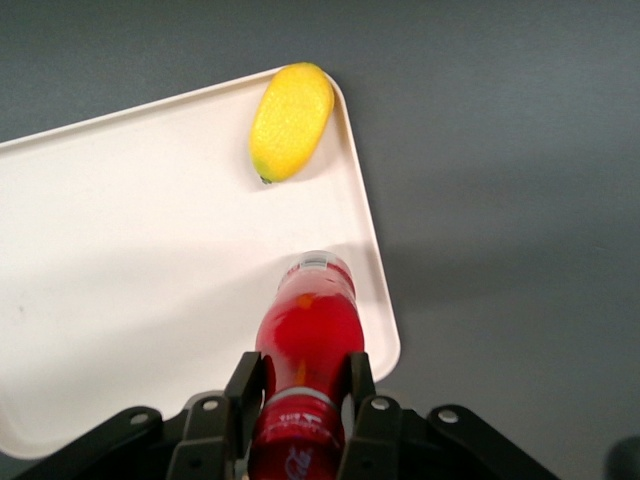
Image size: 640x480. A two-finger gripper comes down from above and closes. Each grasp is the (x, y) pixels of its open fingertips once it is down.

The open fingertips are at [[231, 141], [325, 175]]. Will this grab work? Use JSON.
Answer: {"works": true}

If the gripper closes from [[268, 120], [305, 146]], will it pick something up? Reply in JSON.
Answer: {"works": false, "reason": "too_narrow"}

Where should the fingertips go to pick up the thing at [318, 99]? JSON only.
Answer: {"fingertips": [[246, 106], [332, 147]]}

